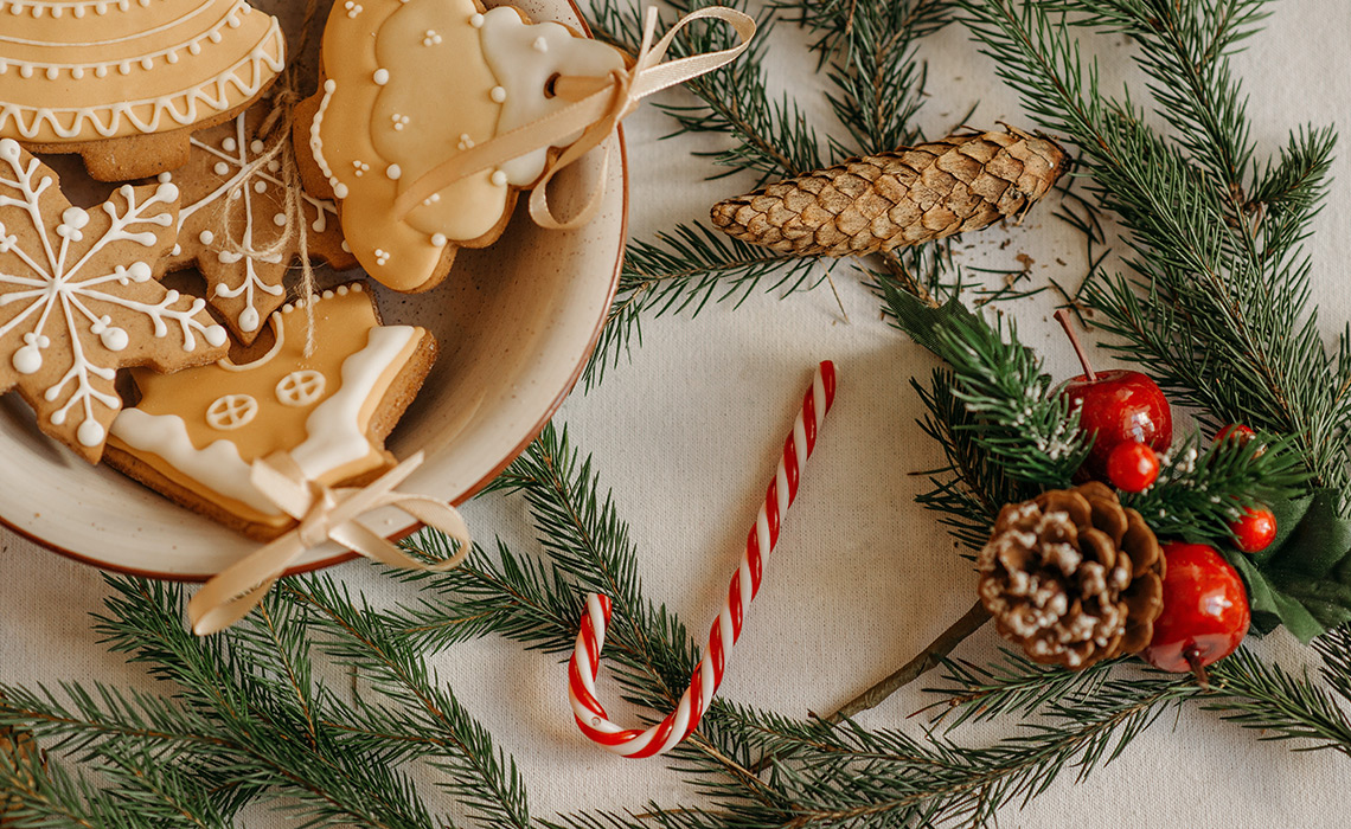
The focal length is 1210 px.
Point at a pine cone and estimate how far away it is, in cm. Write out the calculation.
Pixel: (898, 194)
Edge pixels: (721, 230), (1067, 162)
Size in pixels = sqrt((1067 - 721)^2 + (230 - 162)^2) = 353 px
True size: about 10.8 cm
Depth = focal length * true size / size in pixels = 1210 * 10.8 / 353 = 37.0 cm
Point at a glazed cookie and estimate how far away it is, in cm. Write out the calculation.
Pixel: (277, 411)
Edge pixels: (126, 473), (434, 344)
Size in pixels = sqrt((434 - 126)^2 + (473 - 344)^2) = 334 px
True size: about 9.2 cm
Depth = focal length * true size / size in pixels = 1210 * 9.2 / 334 = 33.3 cm
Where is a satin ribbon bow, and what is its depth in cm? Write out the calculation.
Pixel: (318, 531)
Edge pixels: (189, 604), (442, 501)
Size in pixels = sqrt((442 - 189)^2 + (604 - 501)^2) = 273 px
True size: about 6.9 cm
Depth = focal length * true size / size in pixels = 1210 * 6.9 / 273 = 30.6 cm
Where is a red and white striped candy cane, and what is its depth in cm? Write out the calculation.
Pixel: (724, 619)
Edge pixels: (606, 747), (832, 364)
Size in pixels = sqrt((832 - 606)^2 + (747 - 364)^2) = 445 px
True size: about 13.7 cm
Depth = focal length * true size / size in pixels = 1210 * 13.7 / 445 = 37.3 cm
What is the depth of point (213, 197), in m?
0.349
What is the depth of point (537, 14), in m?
0.341
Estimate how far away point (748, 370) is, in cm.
39.9
